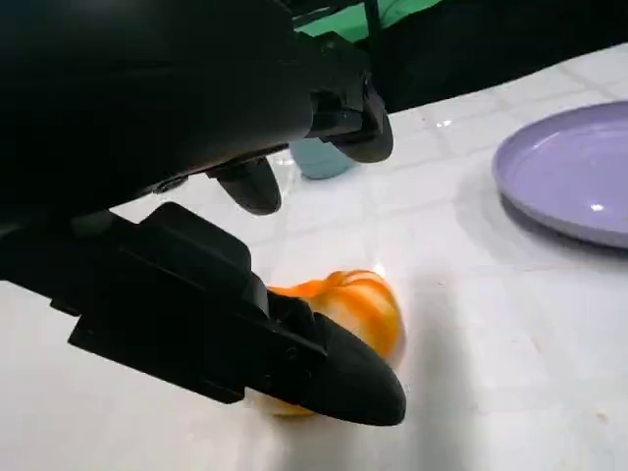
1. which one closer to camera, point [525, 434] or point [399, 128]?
point [525, 434]
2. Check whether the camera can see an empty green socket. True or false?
false
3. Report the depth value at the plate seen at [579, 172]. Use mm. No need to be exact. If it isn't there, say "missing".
305
